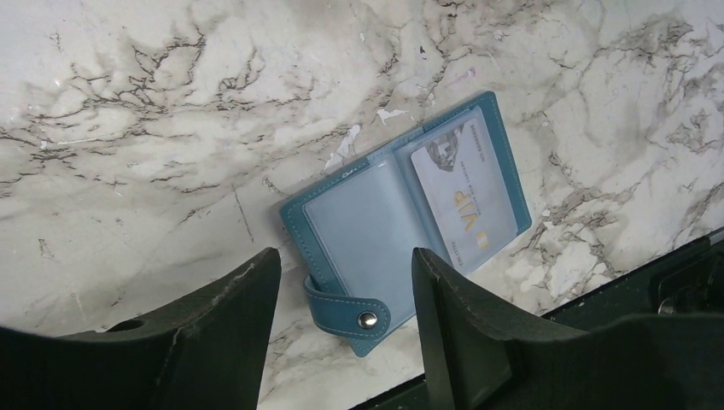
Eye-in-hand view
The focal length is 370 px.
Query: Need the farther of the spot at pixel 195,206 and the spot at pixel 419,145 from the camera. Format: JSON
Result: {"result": "spot at pixel 419,145"}
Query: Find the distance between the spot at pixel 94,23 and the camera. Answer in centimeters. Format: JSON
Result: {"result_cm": 15.4}
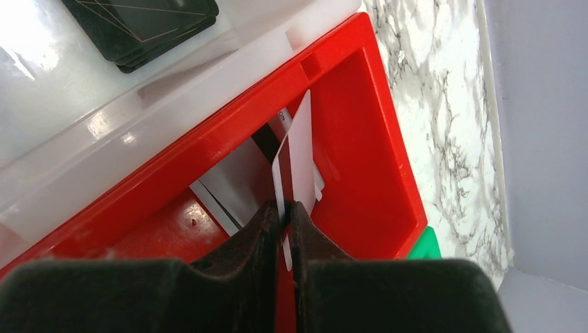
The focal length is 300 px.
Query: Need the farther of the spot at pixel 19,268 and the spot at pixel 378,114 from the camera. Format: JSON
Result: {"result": "spot at pixel 378,114"}
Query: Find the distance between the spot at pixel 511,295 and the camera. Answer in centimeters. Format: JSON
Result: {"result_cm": 56.4}
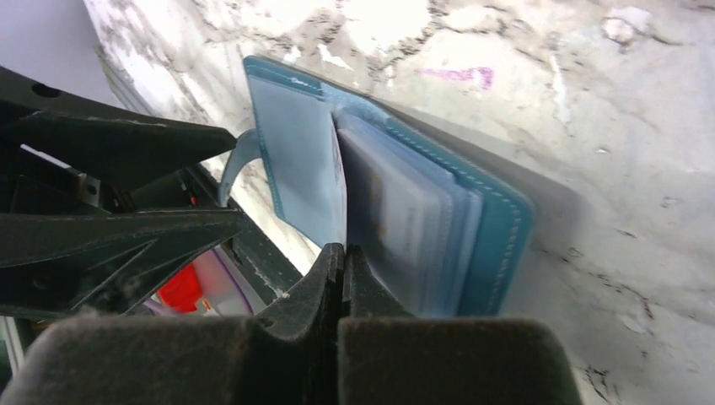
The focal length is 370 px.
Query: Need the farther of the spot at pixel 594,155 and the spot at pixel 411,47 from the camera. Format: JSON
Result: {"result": "spot at pixel 411,47"}
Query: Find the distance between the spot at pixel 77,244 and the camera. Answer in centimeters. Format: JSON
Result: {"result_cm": 13.3}
